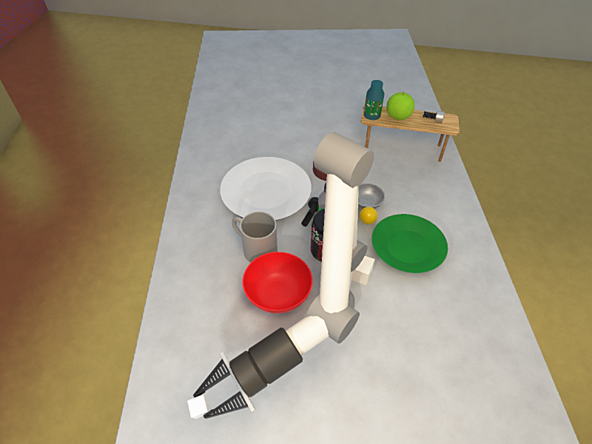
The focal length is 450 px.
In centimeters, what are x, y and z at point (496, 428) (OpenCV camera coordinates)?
(34.9, 35.9, 77.9)

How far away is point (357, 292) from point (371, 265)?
0.07 meters

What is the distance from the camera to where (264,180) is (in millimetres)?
1178

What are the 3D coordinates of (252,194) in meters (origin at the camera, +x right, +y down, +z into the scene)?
(-0.111, -0.069, 1.142)

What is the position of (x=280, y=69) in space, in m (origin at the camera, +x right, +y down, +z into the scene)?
(-0.053, -0.529, 1.548)

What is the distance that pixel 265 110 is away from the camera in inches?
54.66

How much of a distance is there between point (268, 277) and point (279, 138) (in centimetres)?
49.0

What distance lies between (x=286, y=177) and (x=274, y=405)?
1.935 feet

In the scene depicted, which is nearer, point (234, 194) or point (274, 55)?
point (234, 194)

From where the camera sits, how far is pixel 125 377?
1.80 m

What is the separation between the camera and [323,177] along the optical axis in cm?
117.9

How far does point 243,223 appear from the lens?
98.0 centimetres

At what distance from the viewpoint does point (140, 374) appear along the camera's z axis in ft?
2.75

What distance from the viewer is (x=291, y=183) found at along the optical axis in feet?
3.83

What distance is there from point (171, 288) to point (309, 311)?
1.394 feet

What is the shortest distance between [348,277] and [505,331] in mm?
463

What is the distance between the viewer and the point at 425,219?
1.07 meters

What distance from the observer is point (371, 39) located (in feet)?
5.54

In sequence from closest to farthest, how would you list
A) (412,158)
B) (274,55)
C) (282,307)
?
(282,307) → (412,158) → (274,55)

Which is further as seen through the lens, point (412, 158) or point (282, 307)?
point (412, 158)

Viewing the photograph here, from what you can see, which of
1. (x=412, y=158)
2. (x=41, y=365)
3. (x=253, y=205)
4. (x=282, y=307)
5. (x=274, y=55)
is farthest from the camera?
(x=41, y=365)

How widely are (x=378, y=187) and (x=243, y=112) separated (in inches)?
20.26
